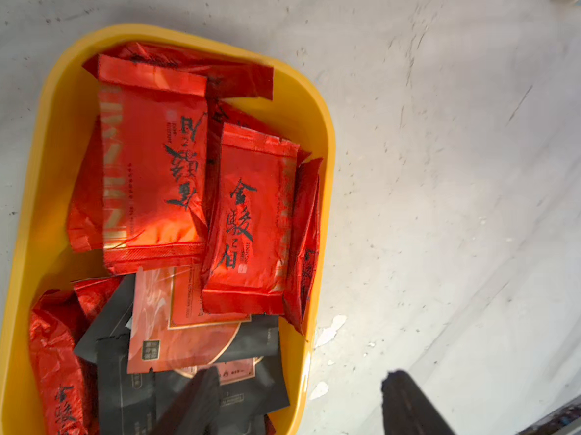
If I crop the image to keep only what lies left of the gripper, will the paler red pack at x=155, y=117 still be in the crop?
Answer:
yes
If this photo were placed immediately to the right of another photo, would the paler red pack be closer to the join than to this photo's outer edge?
Answer:
yes
